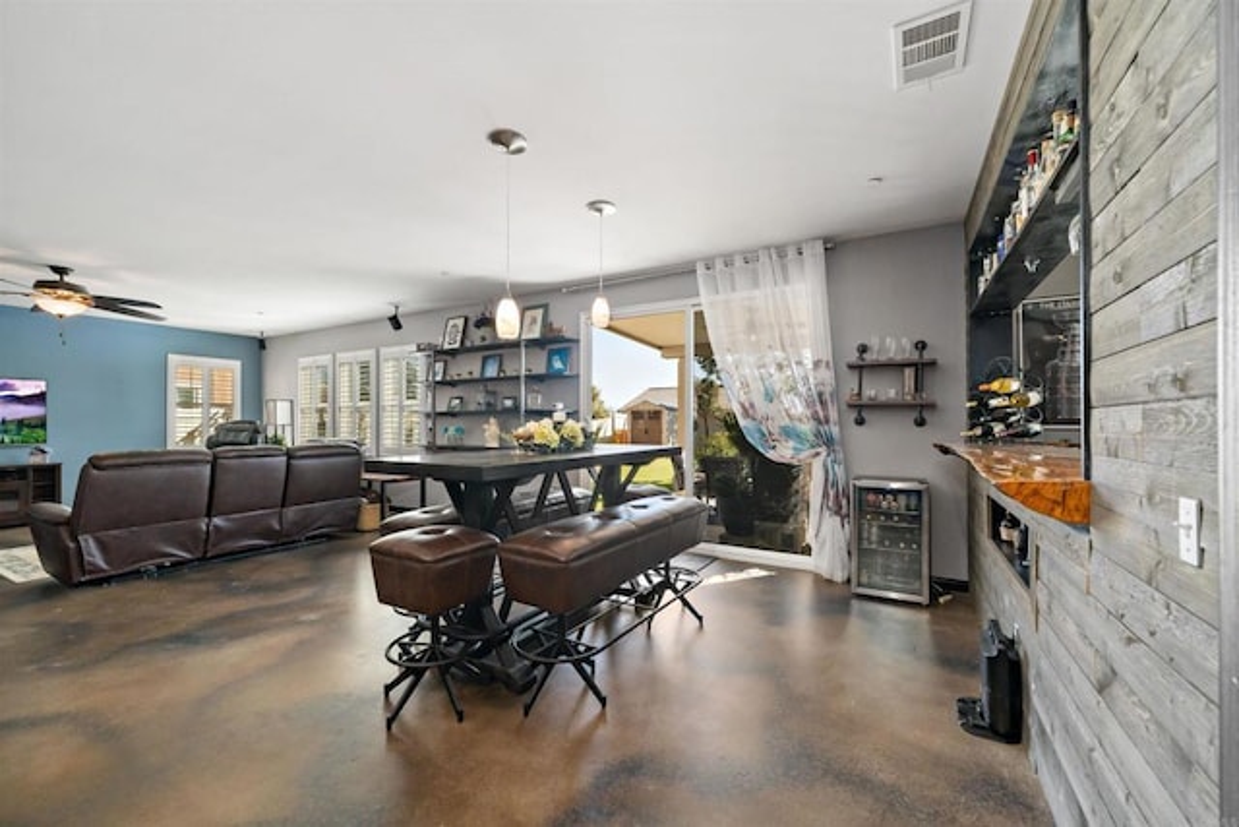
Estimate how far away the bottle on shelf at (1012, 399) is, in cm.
277.1
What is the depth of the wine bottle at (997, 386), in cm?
273.8
